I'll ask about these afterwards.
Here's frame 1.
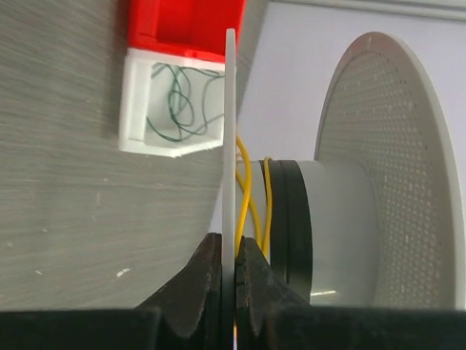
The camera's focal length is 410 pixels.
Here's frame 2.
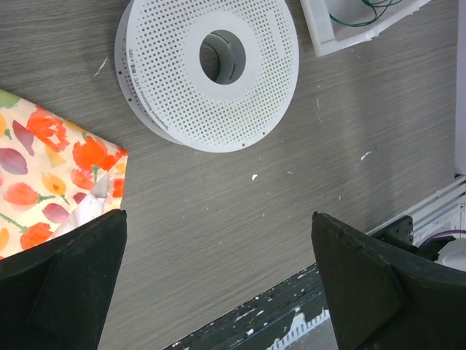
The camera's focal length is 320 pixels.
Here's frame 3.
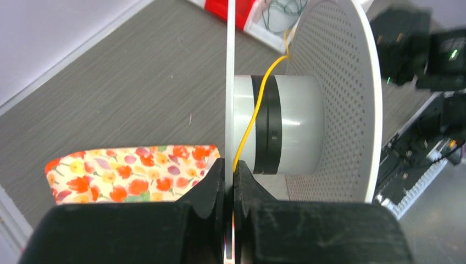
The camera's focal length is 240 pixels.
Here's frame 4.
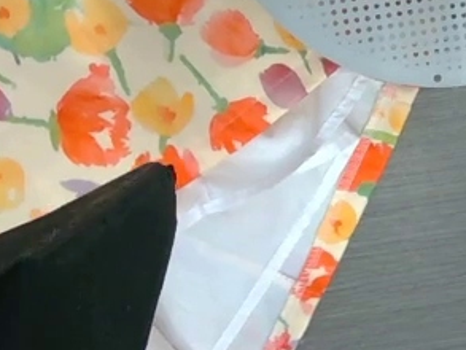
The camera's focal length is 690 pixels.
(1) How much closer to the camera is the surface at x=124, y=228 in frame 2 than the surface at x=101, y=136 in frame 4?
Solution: 21.8 centimetres
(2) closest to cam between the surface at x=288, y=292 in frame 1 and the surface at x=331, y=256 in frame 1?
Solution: the surface at x=288, y=292 in frame 1
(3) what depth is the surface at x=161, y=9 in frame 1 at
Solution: 54.9 centimetres
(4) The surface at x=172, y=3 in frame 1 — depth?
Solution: 56.9 centimetres
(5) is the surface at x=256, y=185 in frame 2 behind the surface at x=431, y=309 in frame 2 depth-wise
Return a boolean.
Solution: true
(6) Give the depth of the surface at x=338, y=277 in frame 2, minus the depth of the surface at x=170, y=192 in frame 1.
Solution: -57.9 centimetres
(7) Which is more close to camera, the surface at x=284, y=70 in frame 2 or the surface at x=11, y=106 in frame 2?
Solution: the surface at x=11, y=106 in frame 2
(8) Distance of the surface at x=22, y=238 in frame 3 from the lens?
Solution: 53.4 centimetres
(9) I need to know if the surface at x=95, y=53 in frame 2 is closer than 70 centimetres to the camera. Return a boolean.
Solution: true
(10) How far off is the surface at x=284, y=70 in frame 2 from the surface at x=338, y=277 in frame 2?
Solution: 29.8 centimetres
